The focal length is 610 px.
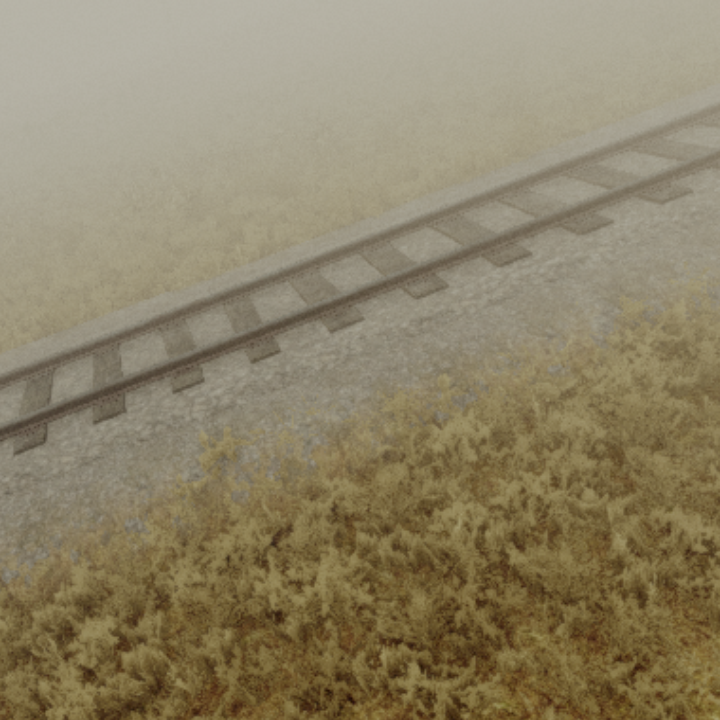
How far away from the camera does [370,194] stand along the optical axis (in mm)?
12626

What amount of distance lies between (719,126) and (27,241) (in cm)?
1597

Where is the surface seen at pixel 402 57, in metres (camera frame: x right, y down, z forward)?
(1.50, -12.11, 25.53)

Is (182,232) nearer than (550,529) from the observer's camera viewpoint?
No

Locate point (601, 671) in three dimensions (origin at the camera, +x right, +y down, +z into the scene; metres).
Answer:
(1.61, 2.13, 4.33)

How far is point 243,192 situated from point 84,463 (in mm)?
10181

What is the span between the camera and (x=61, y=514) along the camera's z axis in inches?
248

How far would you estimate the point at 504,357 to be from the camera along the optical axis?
7.32m

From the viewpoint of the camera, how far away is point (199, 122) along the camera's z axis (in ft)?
83.7

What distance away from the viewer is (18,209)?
63.4 ft

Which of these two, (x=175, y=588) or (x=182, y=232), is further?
(x=182, y=232)

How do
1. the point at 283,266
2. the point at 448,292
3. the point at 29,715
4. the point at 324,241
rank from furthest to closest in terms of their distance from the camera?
the point at 324,241 → the point at 283,266 → the point at 448,292 → the point at 29,715

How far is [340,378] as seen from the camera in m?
7.42

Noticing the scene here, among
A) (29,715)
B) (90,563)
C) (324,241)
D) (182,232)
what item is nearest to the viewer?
(29,715)

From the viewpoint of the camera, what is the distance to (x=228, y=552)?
5.46m

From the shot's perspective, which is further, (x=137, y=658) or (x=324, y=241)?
(x=324, y=241)

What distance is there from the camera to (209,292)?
1003 centimetres

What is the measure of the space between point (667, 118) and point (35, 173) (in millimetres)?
23251

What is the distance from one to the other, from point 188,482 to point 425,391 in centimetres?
286

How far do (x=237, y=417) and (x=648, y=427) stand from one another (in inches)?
169

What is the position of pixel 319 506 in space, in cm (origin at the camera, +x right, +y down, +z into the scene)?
(-44, 149, 608)

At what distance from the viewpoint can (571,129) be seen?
45.3 feet
